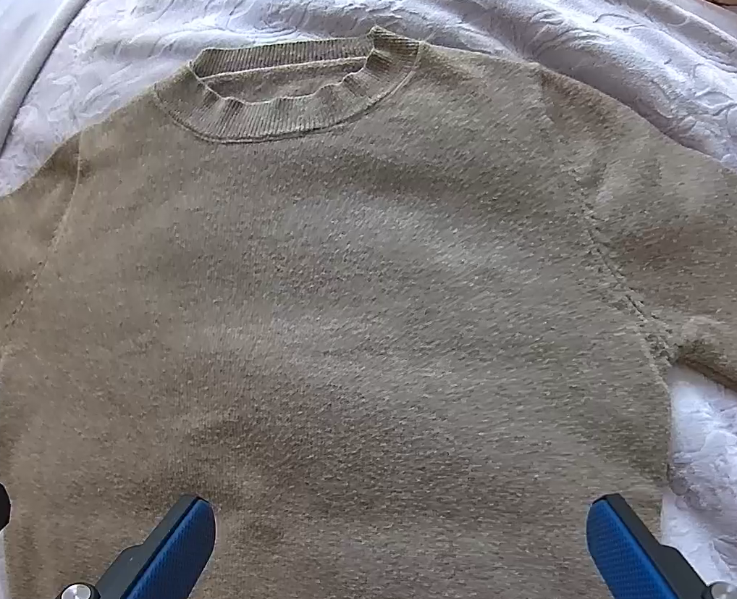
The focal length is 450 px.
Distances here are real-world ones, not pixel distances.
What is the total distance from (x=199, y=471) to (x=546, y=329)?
186 millimetres

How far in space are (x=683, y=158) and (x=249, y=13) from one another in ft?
1.073

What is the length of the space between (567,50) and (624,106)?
2.08 inches

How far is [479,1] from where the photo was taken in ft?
0.841

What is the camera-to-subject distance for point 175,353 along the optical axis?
220 mm

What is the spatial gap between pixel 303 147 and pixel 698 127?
257 mm

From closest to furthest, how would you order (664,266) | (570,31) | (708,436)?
(708,436)
(664,266)
(570,31)

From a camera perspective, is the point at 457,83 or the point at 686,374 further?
the point at 457,83

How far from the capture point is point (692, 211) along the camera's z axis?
8.28 inches

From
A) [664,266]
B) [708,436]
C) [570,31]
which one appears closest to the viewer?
[708,436]

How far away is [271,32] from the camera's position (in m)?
0.287

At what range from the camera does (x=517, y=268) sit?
0.714 feet

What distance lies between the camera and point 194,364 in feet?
0.709

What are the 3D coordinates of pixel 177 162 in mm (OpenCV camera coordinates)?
(-122, -91, 261)

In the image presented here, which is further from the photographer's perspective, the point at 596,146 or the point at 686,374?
the point at 596,146

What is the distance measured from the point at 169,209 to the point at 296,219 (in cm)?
8.4

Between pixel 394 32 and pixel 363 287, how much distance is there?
187 mm

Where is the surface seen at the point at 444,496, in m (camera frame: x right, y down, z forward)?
(0.034, 0.088, 0.184)

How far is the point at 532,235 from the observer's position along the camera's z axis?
0.223 metres

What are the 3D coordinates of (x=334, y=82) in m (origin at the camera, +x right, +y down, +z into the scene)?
(-0.023, -0.141, 0.265)

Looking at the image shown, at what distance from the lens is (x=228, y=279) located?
0.765ft

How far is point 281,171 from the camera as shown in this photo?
0.248 metres

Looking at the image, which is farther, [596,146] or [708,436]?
[596,146]
